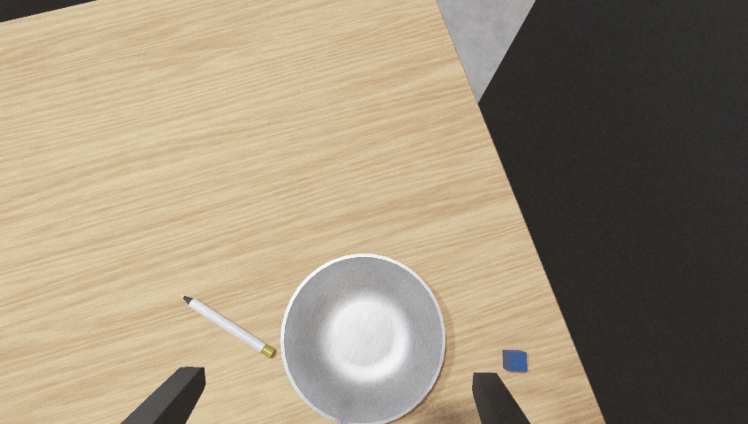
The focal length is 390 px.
Prompt: What is the forward (approach-axis) distance from the jaw tips to the spot at (x=591, y=394)?
Options: 94 cm | 24 cm | 47 cm | 12 cm
Response: 24 cm

Prompt: Could you tell me how far to the left or right the pen at pixel (x=229, y=326) is from the fingers?
Options: right: 14 cm | left: 14 cm
Response: left: 14 cm

Prompt: What's the offset between my fingertips and the spot at (x=169, y=120), per axis of my own frame?
Options: left: 23 cm, up: 8 cm and forward: 36 cm | left: 23 cm, down: 8 cm and forward: 36 cm | right: 23 cm, down: 8 cm and forward: 36 cm | right: 23 cm, up: 8 cm and forward: 36 cm
Response: left: 23 cm, up: 8 cm and forward: 36 cm

